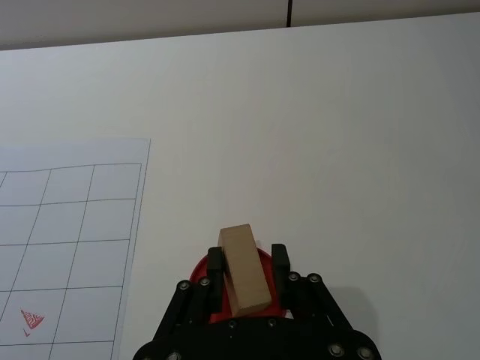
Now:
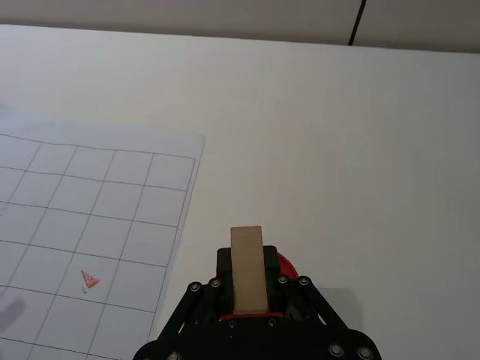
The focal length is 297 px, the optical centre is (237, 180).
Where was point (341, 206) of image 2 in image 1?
[304, 186]
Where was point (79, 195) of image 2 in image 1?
[13, 225]
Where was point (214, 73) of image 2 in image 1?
[151, 73]
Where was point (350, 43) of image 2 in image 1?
[288, 24]
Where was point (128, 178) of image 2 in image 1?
[68, 196]
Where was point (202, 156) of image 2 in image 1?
[148, 159]
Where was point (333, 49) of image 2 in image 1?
[271, 31]
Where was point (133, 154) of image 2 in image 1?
[72, 170]
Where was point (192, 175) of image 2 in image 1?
[139, 181]
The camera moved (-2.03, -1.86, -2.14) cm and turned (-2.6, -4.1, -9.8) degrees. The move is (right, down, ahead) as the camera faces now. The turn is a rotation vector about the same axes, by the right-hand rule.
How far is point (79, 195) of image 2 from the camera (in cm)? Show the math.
Same point in image 1: (13, 225)
Lens distortion: small
With the camera's turn undone = (13, 225) rotated by (2.6, 4.1, 9.8) degrees = (42, 175)
Disparity in x = 42 - 79 = -37 px
Pixels from centre = 42 - 237 = -195 px
Depth = (focal length * move right - pixels from centre * move ahead) / disparity = (297 * (-2.03) - (-195) * (-2.14)) / (-37) = (-602.91 - 417.3) / (-37) = -1020.21 / (-37) = 27.6 cm
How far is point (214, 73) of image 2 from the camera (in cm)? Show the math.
Same point in image 1: (151, 73)
Lens distortion: small
With the camera's turn undone = (151, 73) rotated by (2.6, 4.1, 9.8) degrees = (193, 48)
Disparity in y = 48 - 73 = -25 px
Pixels from centre = 48 - 180 = -132 px
Depth = (focal length * move down - pixels from centre * move ahead) / disparity = (297 * (-1.86) - (-132) * (-2.14)) / (-25) = (-552.42 - 282.48) / (-25) = -834.9 / (-25) = 33.4 cm
